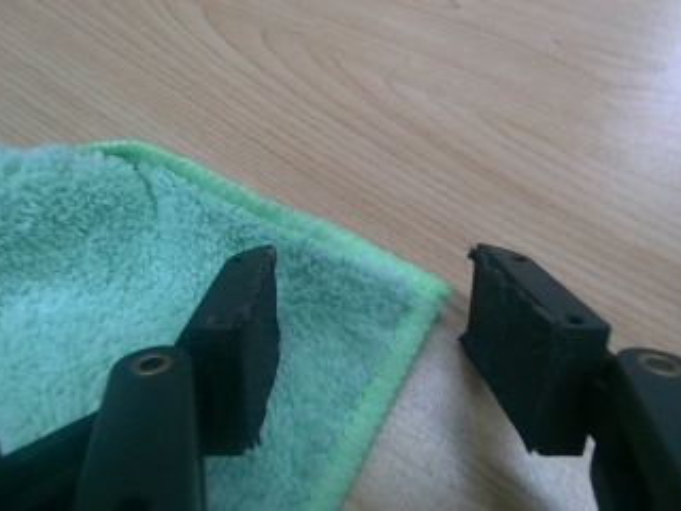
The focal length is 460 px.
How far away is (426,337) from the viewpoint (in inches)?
3.71

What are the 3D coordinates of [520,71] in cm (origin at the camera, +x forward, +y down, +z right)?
(15.5, -6.2, 6.0)

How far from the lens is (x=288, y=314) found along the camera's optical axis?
0.318 feet

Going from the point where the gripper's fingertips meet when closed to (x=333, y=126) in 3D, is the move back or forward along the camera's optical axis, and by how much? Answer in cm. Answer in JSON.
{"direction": "forward", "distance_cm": 3.3}

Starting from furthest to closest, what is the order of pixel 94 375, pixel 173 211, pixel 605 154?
pixel 605 154 → pixel 173 211 → pixel 94 375

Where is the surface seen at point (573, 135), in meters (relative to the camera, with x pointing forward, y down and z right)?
(0.140, -0.036, 0.070)

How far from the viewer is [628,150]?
136 millimetres

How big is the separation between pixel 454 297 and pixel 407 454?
3.6 cm

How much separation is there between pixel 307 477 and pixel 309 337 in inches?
1.03

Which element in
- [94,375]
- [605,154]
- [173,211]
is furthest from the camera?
[605,154]

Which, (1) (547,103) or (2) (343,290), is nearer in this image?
(2) (343,290)

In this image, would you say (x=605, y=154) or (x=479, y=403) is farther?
(x=605, y=154)

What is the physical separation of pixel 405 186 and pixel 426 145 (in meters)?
0.017

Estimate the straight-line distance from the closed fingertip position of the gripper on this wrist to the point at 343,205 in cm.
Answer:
2.8

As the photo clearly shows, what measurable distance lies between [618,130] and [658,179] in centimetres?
2.0

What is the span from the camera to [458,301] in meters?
0.106

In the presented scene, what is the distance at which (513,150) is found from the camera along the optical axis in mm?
138

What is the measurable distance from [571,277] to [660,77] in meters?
0.087

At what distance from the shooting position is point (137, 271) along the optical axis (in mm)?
104

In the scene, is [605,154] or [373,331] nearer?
[373,331]

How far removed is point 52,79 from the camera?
0.536 ft

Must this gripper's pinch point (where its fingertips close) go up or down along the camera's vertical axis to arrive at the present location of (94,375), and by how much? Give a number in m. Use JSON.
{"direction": "down", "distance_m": 0.018}

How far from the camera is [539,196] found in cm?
12.9

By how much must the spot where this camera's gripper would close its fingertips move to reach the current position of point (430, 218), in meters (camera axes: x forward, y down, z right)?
(0.014, -0.017, 0.017)

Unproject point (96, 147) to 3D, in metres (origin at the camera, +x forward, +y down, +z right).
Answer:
(0.126, -0.030, -0.067)

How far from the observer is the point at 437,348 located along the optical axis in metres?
0.095

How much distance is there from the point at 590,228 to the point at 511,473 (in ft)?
0.220
